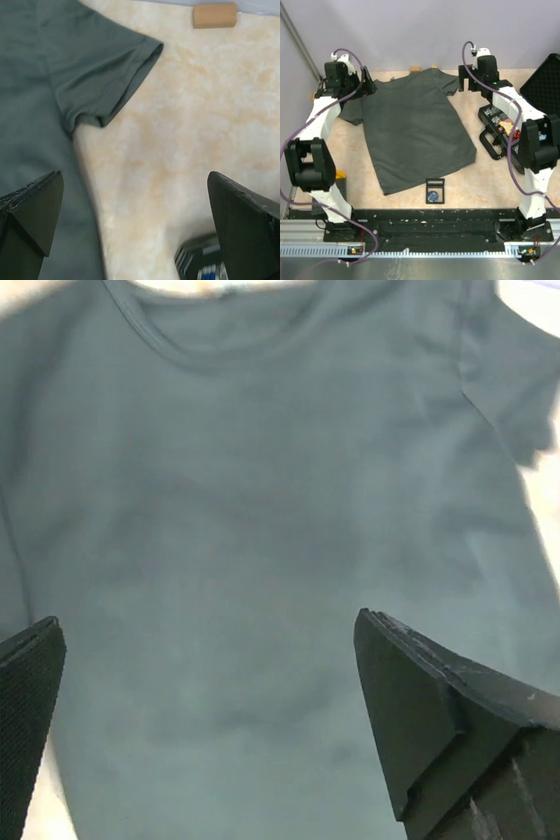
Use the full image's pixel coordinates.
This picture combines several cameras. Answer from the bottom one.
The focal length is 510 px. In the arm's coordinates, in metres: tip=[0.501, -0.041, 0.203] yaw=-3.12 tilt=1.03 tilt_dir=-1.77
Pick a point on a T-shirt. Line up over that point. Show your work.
T-shirt: pixel (238, 513)
Where the gripper would land: (119, 623)
Gap right in the picture ≈ 0.079 m
Gap up in the picture ≈ 0.074 m
Picture right, in the arm's axes = (cos(yaw), sin(yaw)) = (cos(-3.12), sin(-3.12)) = (-1.000, -0.022)
Picture up, in the arm's axes = (-sin(yaw), cos(yaw)) = (0.022, -1.000)
Move = gap right × picture right + gap up × picture up = 0.079 × (-1.000, -0.022) + 0.074 × (0.022, -1.000) = (-0.077, -0.076) m
New position = tip + move = (0.501, -0.041) + (-0.077, -0.076) = (0.424, -0.117) m
Distance to move = √((-0.077)² + (-0.076)²) = 0.108 m
Lined up before moving (within 0.02 m)? 0.108 ≥ 0.02, so no
